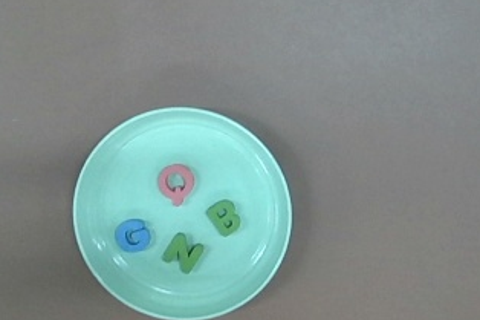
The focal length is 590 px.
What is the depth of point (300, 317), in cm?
58.3
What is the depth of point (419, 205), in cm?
56.0
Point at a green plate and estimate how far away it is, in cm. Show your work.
Pixel: (187, 241)
Opposite edges: (74, 214), (291, 214)
Size in the image = 291 − 74 = 217 px
Real size ≈ 19.7 cm
Distance = focal length × real size ÷ size in the image = 590 × 19.7 ÷ 217 = 53.6 cm
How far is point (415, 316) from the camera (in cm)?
58.2
